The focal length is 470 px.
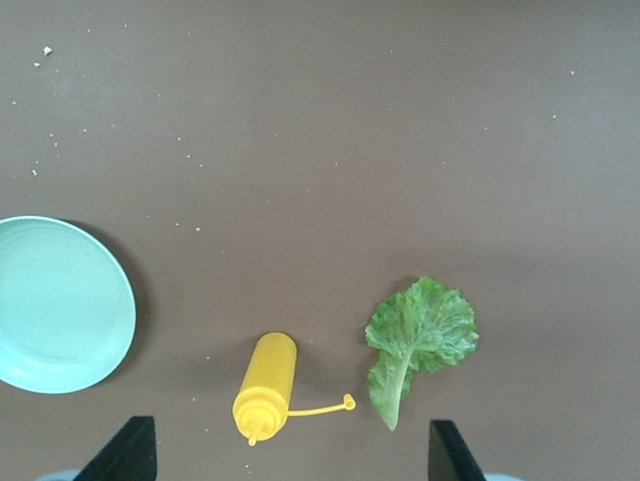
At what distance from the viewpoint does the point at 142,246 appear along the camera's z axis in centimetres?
51.1

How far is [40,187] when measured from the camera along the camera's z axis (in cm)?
50.0

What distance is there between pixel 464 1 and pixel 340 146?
18.8cm

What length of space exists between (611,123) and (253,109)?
37.7 centimetres

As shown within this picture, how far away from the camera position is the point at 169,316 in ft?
1.725

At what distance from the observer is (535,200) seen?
1.652ft

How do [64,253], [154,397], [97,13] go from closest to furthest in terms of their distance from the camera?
[97,13] < [64,253] < [154,397]

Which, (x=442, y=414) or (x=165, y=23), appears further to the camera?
(x=442, y=414)

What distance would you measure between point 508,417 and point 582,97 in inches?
14.66

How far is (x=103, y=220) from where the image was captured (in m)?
0.506

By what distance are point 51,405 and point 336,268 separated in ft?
1.235

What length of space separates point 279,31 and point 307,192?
0.531ft

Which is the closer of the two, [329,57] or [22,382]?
[329,57]

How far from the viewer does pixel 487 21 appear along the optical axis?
18.61 inches

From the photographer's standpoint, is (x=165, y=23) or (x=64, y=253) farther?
(x=64, y=253)

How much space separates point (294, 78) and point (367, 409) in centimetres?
38.0

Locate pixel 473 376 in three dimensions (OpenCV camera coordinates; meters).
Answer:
(0.181, 0.161, 0.539)

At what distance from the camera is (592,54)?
1.569 feet

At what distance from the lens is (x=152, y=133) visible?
19.31 inches

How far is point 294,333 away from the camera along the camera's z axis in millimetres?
530

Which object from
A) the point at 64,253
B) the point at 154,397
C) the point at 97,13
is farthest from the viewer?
the point at 154,397

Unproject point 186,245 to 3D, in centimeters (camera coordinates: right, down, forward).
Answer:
(-14.6, 0.6, 51.1)

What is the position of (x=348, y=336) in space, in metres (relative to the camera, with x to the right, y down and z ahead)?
(0.033, 0.111, 0.530)
